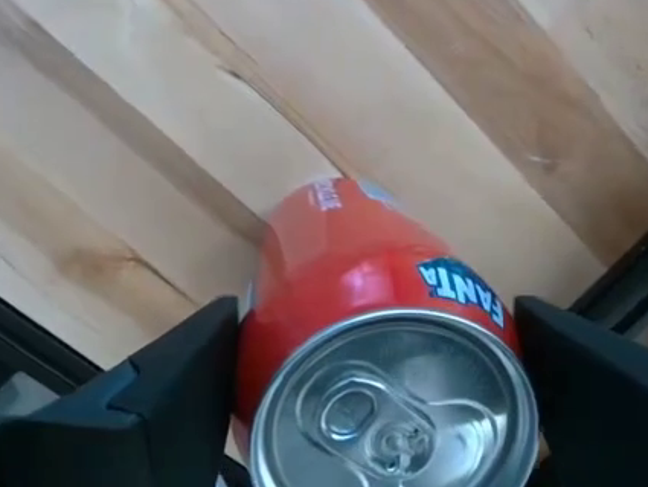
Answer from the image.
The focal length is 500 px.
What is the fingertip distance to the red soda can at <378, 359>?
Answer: 2.6 cm.
